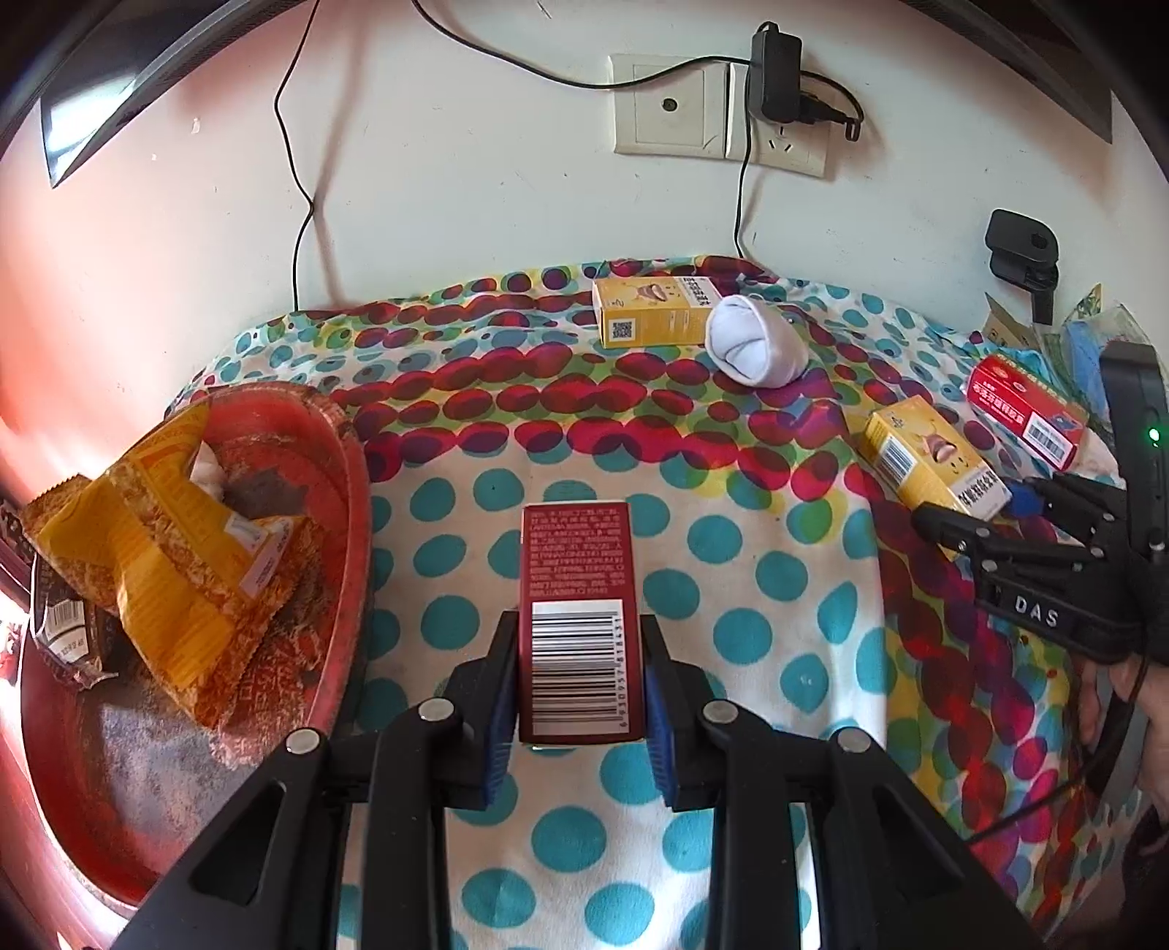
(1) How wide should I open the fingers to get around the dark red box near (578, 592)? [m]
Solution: 0.026
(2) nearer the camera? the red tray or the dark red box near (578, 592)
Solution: dark red box
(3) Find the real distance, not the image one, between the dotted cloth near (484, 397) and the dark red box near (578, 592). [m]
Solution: 0.190
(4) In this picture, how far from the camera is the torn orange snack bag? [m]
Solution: 0.121
